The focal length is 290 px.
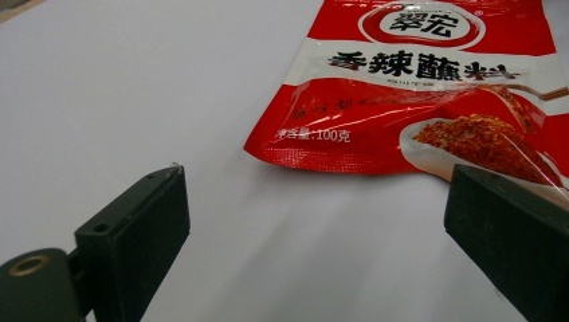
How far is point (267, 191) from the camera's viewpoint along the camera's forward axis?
0.154 meters

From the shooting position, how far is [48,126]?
0.206 meters

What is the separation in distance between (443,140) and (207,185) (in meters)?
0.121

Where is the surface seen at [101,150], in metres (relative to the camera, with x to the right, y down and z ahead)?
(-0.119, -0.007, 0.187)

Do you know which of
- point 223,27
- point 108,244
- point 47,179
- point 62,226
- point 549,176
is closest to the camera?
point 108,244

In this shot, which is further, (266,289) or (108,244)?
(266,289)

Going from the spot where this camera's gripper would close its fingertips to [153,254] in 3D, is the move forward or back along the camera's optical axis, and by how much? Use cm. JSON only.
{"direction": "back", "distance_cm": 4.0}

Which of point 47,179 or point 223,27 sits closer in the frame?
point 47,179

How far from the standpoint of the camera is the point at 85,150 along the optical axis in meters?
0.189

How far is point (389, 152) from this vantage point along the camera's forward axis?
0.139 m

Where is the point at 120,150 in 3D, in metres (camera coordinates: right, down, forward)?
(-0.105, -0.007, 0.185)

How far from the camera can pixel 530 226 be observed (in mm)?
64

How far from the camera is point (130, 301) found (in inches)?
2.54

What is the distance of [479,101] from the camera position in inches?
5.27

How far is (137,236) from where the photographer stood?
0.067m

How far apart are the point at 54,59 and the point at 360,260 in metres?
0.300

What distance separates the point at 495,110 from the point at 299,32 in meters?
0.151

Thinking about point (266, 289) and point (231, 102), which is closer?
point (266, 289)

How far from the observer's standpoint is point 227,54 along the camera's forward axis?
225 millimetres

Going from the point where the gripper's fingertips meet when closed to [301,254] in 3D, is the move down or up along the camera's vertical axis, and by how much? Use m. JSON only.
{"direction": "down", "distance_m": 0.035}

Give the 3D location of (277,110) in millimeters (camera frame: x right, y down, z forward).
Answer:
(-4, -29, 165)

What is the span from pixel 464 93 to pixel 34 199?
9.66 inches

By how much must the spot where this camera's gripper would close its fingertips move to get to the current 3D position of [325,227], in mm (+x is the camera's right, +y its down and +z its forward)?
(10, 24, 26)

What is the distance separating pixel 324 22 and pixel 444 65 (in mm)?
98

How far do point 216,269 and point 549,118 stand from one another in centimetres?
17.5

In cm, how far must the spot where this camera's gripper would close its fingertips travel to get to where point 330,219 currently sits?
3.7

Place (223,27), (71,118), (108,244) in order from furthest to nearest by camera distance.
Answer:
(223,27), (71,118), (108,244)
